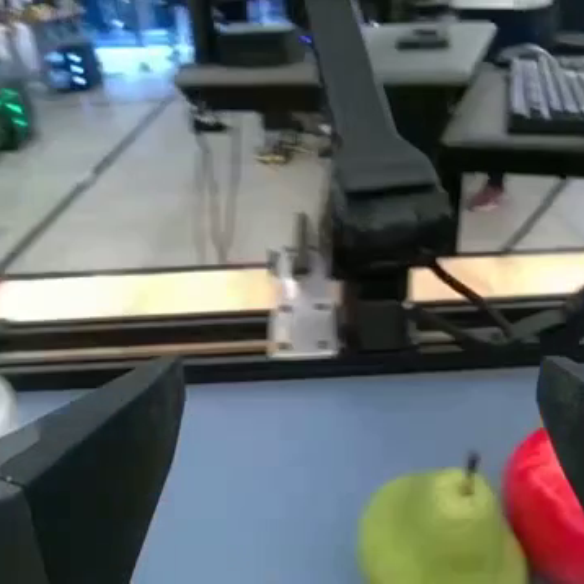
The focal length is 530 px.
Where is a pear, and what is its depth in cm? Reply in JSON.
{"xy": [438, 537], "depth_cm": 22.7}
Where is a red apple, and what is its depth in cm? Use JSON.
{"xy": [563, 550], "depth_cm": 23.8}
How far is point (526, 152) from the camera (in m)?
0.689
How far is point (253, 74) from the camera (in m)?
0.806
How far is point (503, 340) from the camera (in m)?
0.401
